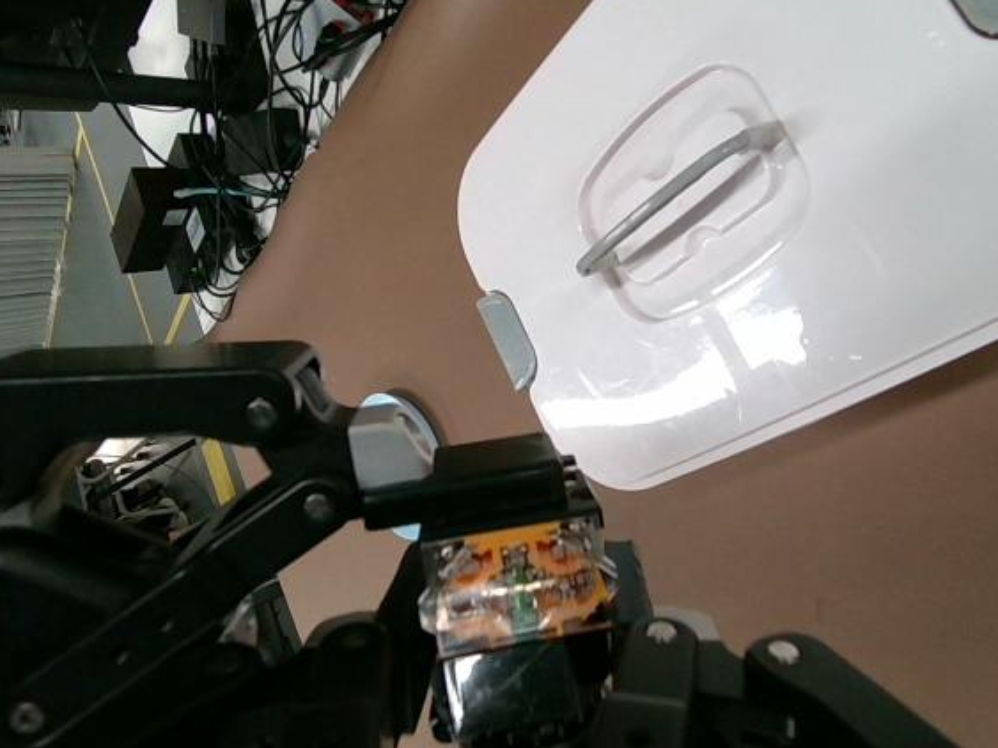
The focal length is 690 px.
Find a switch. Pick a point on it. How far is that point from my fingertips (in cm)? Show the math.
Where the fingertips would meet: at (522, 577), depth ~ 16.4 cm
Switch: at (516, 582), depth ~ 12.3 cm
Ahead = object depth - fingertip depth = 12.3 - 16.4 = -4.1 cm
Right of the fingertips ~ 0.2 cm
Down from the fingertips ~ -1.4 cm
Straight-line distance = sqrt(ahead**2 + right**2 + down**2) = sqrt((-4.1)**2 + 0.2**2 + (-1.4)**2) = 4.3 cm
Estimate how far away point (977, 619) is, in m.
0.42
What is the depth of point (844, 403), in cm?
30.1
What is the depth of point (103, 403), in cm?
11.7
